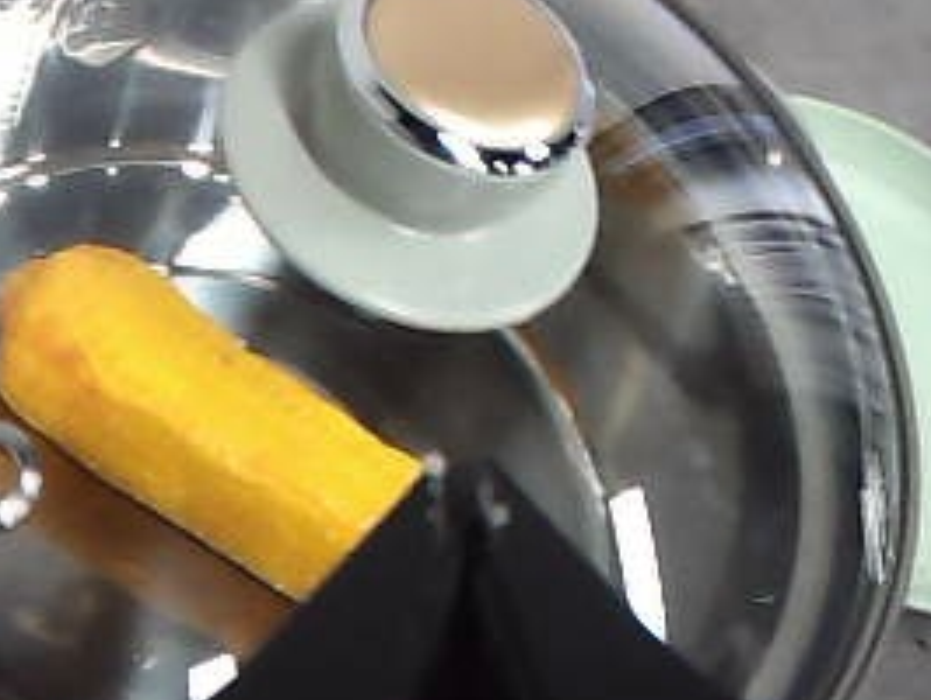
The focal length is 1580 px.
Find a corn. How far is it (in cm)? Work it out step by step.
Pixel: (197, 414)
Edge pixels: (127, 496), (240, 340)
Size in the image = √((240 - 127)² + (496 - 340)²) = 193 px
Real size ≈ 4.0 cm
Distance from the camera = focal length × real size / size in the image = 1580 × 4.0 / 193 = 32.7 cm
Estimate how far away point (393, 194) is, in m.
0.257
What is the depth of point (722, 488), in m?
0.354
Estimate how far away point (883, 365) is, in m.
0.336
